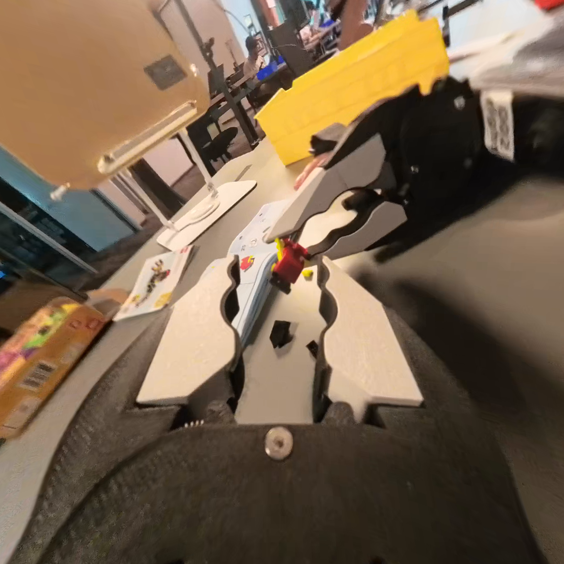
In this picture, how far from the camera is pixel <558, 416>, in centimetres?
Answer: Pixel <558, 416> sits about 10.6 cm away.
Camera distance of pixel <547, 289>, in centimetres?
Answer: 14.0 cm.
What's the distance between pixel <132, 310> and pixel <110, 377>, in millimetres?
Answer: My estimate is 332 mm.
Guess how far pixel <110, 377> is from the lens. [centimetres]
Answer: It's 6.7 cm away.
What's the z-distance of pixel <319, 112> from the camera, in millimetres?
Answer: Estimated at 400 mm.
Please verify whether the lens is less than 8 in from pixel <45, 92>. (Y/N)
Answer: N.
